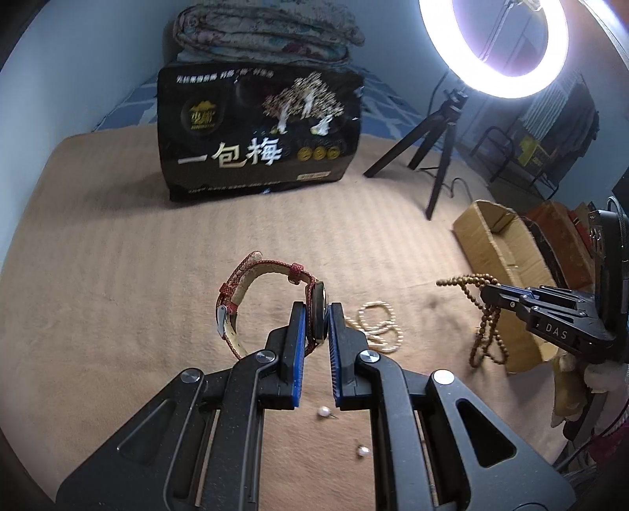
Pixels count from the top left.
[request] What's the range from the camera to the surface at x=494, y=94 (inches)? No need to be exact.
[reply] Approximately 9 inches.
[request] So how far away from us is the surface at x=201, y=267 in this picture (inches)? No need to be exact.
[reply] Looks like 8 inches.
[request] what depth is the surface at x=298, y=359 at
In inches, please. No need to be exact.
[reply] Around 3 inches.
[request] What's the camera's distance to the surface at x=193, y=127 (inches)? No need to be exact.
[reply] 8 inches.
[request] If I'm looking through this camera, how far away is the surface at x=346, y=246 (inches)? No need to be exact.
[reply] Around 11 inches.
